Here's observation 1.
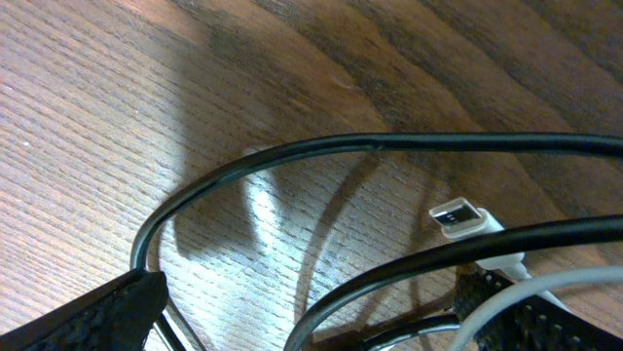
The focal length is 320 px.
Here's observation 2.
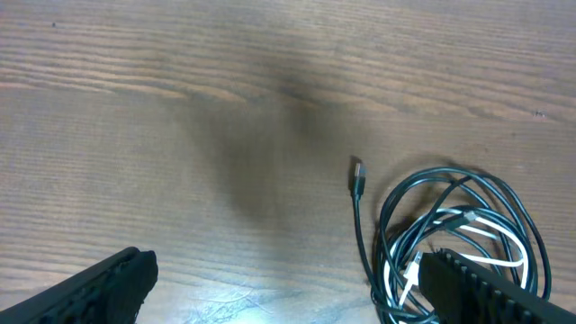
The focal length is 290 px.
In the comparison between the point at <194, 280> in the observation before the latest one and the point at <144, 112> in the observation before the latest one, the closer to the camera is the point at <144, 112> in the observation before the latest one.
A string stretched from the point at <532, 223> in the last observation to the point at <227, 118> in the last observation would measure 31.7 centimeters.
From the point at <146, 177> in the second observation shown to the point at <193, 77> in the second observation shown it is 11.4 centimeters.
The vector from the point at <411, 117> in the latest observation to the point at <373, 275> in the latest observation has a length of 16.8 centimeters.
